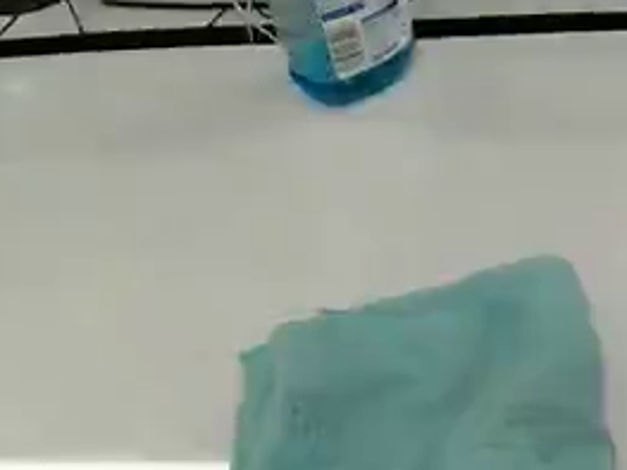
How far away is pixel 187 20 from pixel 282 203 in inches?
11.94

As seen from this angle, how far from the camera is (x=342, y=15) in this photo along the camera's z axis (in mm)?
485

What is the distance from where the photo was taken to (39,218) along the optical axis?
0.484 m

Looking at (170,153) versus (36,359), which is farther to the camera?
(170,153)

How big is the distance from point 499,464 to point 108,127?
445mm

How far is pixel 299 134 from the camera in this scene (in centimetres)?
50.1

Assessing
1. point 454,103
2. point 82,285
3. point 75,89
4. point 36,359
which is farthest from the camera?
point 75,89

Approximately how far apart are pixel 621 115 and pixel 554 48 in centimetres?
12.2

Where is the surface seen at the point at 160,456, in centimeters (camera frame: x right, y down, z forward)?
(-7.5, 10.9, 29.8)

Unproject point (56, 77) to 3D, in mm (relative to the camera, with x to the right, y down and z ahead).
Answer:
(-214, -128, 648)

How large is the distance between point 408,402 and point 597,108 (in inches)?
12.50

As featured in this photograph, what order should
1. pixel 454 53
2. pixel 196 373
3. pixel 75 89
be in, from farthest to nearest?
pixel 75 89, pixel 454 53, pixel 196 373

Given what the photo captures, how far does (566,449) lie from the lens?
21.9 centimetres

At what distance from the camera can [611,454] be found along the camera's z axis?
0.715 ft

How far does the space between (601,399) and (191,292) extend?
0.254 meters

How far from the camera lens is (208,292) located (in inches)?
15.12

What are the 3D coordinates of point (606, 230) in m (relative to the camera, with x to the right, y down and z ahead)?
(0.181, -0.009, 0.341)

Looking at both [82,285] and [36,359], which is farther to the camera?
[82,285]

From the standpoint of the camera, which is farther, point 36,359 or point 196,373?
point 36,359

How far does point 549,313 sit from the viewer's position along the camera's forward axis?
27.4 cm

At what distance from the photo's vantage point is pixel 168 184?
1.583ft

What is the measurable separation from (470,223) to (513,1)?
0.327 m

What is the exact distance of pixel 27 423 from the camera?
33.7 cm
